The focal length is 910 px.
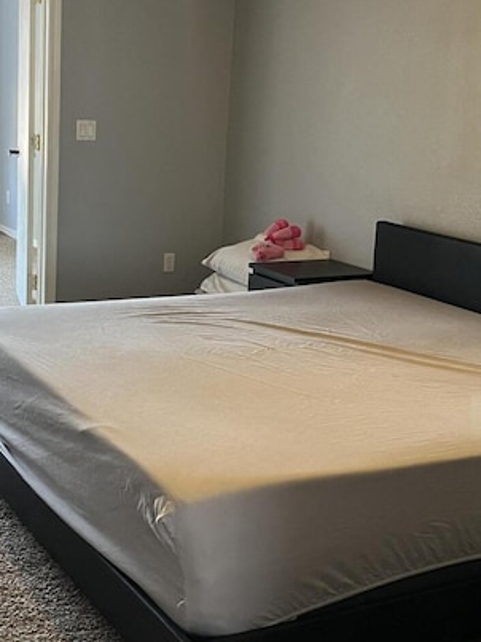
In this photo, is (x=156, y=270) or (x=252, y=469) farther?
(x=156, y=270)

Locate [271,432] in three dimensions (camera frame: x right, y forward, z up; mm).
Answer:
(70, 2161, -258)

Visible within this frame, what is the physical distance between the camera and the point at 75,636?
2.30 meters

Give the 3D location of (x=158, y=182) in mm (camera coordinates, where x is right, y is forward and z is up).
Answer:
(-490, 5367, 827)

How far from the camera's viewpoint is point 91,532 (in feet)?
7.19

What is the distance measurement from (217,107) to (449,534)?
3.77 m

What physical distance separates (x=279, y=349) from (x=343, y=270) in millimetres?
1497

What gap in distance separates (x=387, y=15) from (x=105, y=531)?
9.59 feet

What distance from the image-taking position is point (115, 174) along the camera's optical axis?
524 centimetres

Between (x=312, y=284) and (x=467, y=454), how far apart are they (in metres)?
2.02

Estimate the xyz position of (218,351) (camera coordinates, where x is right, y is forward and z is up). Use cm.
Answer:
(-7, 287, -9)

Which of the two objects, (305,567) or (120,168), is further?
(120,168)

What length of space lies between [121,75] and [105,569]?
3.59 meters

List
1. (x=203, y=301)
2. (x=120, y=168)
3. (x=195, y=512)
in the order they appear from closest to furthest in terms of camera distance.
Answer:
(x=195, y=512) → (x=203, y=301) → (x=120, y=168)

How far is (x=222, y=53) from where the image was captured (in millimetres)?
5367

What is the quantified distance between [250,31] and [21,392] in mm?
3280

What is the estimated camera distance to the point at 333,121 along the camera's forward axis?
456 centimetres

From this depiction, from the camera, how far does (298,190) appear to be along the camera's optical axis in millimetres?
4905

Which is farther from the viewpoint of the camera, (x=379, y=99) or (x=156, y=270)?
(x=156, y=270)

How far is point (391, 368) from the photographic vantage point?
9.13 feet

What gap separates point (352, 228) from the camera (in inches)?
178

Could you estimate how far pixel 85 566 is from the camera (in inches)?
88.2

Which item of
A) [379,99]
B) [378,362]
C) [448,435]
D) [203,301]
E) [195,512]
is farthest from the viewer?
[379,99]
